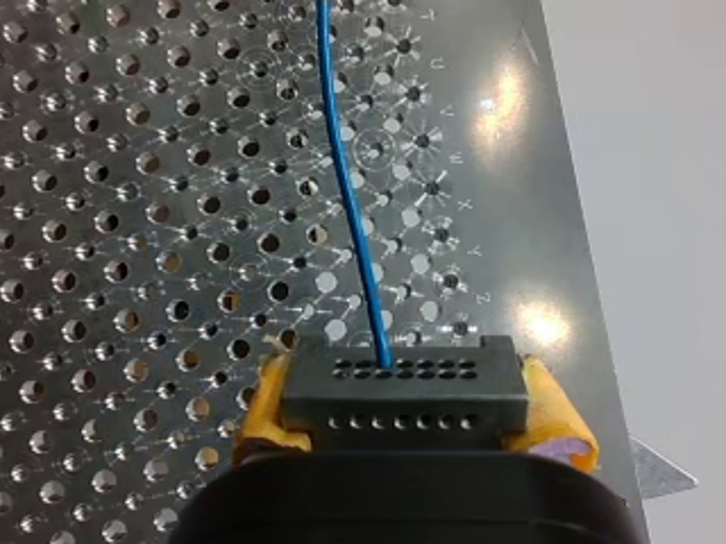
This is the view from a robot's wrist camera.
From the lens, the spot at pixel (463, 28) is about 11.4in away.
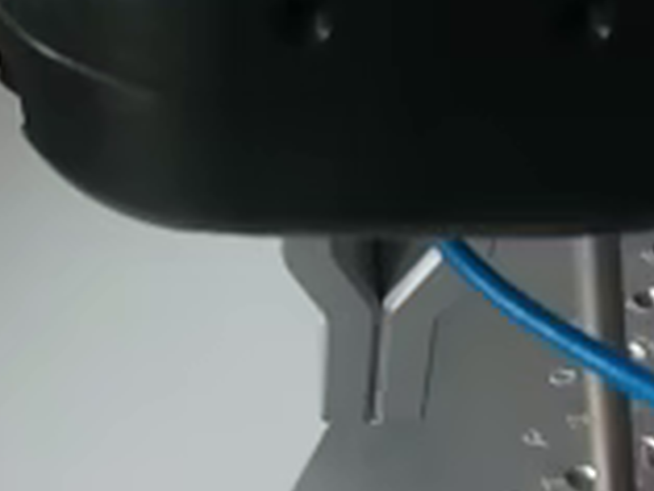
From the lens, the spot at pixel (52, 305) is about 61.3in away.
